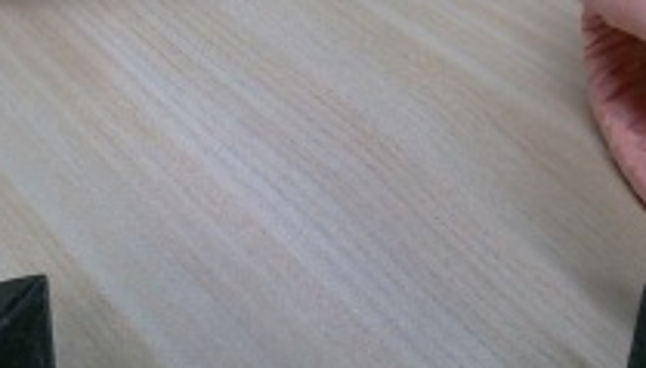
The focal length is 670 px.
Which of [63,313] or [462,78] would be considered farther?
[462,78]

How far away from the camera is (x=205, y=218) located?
0.382ft

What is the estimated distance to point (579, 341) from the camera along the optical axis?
0.108 metres

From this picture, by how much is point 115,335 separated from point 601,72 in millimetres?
97

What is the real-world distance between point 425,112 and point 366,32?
24 millimetres

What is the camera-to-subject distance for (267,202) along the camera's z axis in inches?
4.68

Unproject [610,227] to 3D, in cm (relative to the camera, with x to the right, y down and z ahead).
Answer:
(5.0, 0.8, 12.0)

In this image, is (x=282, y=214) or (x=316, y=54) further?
(x=316, y=54)

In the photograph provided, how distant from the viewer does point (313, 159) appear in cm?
12.5

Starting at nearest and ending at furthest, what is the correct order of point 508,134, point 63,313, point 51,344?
point 51,344, point 63,313, point 508,134

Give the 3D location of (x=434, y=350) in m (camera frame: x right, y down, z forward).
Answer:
(0.017, 0.026, 0.105)

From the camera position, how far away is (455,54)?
14.2cm

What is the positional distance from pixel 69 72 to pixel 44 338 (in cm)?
7.1

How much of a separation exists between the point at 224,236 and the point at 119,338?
25 millimetres

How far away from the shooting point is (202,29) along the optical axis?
14.2 cm

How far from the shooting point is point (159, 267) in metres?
0.110

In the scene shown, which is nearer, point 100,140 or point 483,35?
point 100,140

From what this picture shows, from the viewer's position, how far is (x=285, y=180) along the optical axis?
12.2 cm

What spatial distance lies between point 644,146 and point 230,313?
0.077 meters

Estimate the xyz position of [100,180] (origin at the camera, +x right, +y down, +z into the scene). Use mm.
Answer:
(-40, -1, 120)

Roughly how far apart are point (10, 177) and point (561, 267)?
0.098 m

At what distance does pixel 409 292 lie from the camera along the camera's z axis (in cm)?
11.1

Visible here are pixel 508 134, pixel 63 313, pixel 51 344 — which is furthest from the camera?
pixel 508 134
